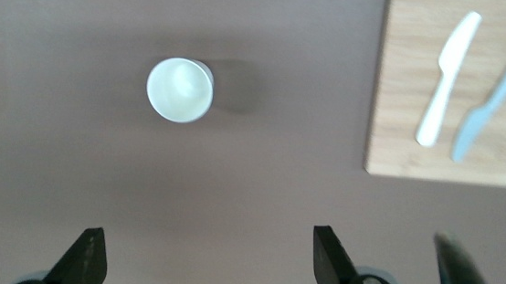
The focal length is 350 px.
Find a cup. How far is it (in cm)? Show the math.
Position in the image: (180, 83)
Endpoints: (147, 90), (213, 90)
Size in the image = 213 - 147 = 66 px
Actual size: about 8.5 cm
Distance = focal length * actual size / size in the image = 350 * 8.5 / 66 = 45.1 cm
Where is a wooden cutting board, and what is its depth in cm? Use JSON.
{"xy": [422, 19], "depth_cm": 43.3}
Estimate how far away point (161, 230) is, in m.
0.547
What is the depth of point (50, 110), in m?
0.523
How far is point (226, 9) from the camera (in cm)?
46.6
